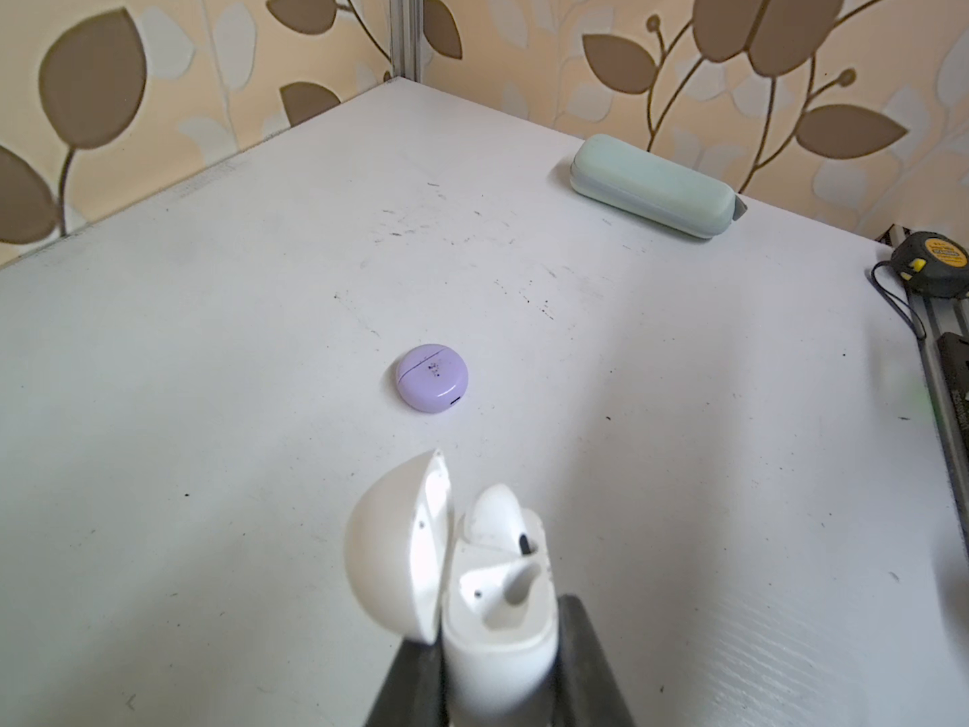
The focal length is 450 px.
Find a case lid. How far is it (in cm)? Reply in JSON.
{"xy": [392, 550], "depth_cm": 8.2}
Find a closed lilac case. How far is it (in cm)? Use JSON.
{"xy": [432, 380], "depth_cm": 30.3}
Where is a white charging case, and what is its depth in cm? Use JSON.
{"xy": [496, 651], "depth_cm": 7.1}
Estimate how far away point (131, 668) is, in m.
0.20
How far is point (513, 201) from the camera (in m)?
0.50
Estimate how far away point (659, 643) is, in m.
0.24
